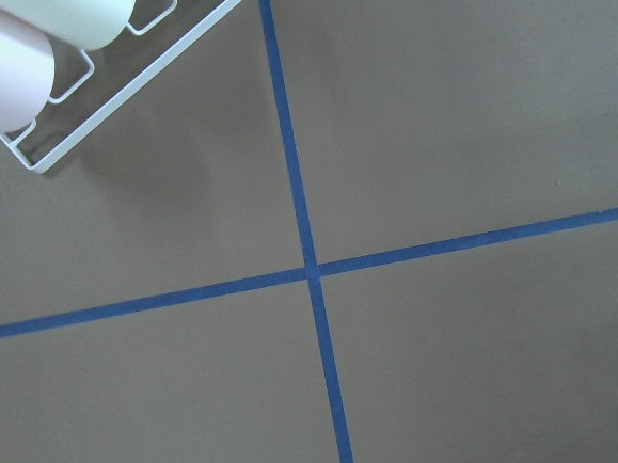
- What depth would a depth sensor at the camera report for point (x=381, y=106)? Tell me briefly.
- Estimated at 41.0cm.
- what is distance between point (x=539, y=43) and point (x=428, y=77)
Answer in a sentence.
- The distance is about 9.8cm.
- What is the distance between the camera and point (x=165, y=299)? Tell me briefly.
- About 39.6cm from the camera.
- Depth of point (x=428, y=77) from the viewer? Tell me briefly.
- Somewhere near 41.2cm.
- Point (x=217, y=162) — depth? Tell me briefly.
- Roughly 40.9cm from the viewpoint.
